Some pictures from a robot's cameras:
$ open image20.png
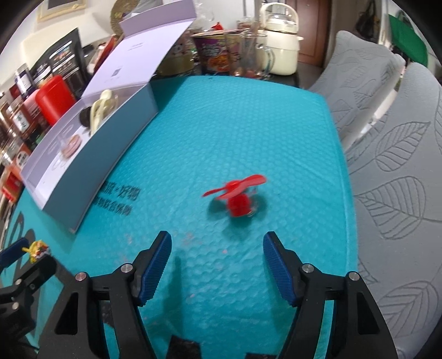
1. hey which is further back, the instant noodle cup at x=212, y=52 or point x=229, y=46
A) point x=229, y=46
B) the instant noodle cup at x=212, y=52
B
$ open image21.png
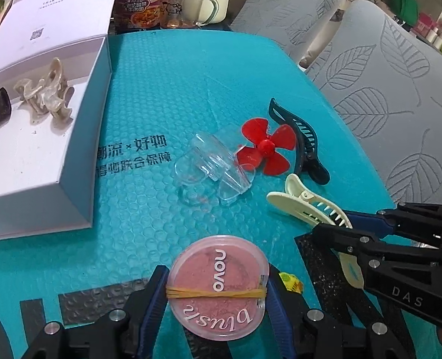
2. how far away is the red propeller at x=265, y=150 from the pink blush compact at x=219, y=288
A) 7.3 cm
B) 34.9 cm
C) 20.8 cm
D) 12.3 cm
D
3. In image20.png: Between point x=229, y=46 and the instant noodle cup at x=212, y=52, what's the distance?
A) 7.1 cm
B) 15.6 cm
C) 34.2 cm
A
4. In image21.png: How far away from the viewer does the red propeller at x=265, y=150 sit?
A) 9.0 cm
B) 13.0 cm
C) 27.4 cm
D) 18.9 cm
D
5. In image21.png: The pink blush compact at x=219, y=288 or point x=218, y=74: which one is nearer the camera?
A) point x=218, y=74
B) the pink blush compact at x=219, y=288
B
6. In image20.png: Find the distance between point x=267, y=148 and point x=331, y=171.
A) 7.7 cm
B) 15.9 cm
A
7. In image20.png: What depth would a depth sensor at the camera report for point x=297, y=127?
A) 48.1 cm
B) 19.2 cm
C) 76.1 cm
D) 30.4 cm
B
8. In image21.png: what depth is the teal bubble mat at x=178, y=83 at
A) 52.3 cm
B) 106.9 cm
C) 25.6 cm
C
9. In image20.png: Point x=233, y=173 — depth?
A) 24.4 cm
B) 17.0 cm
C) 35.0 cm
B
